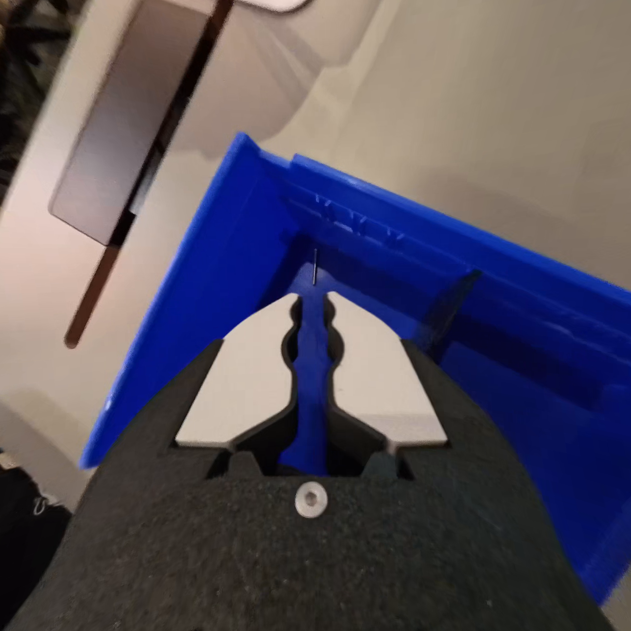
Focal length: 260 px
(1) How far is pixel (353, 55) from me, looking through this camera? Reply in plain English.
Solution: The distance between the lens and pixel (353, 55) is 23.3 centimetres.
(2) Along the viewing direction, how far away is pixel (547, 13)? Reply in plain English.
Solution: The depth at pixel (547, 13) is 20.1 centimetres.
(3) How far is pixel (265, 508) from where the picture was taken? Reply in plain English.
Solution: Pixel (265, 508) lies at roughly 4.8 centimetres from the camera.
(4) Report the depth value at pixel (612, 446). Reply in plain English.
Solution: Along the camera's viewing axis, pixel (612, 446) is 16.9 centimetres out.
